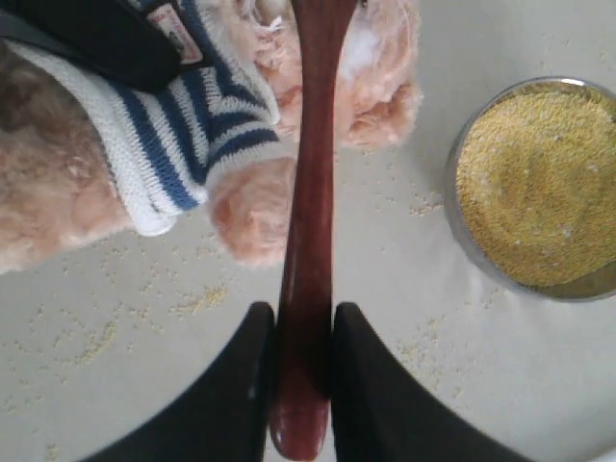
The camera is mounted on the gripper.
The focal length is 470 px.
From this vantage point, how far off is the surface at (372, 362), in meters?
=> 0.088m
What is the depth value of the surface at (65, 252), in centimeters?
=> 31.9cm
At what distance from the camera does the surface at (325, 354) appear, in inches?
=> 4.1in
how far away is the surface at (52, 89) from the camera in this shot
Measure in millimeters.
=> 199mm
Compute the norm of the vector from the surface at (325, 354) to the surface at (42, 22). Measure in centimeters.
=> 16.9cm
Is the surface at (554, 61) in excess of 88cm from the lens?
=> No
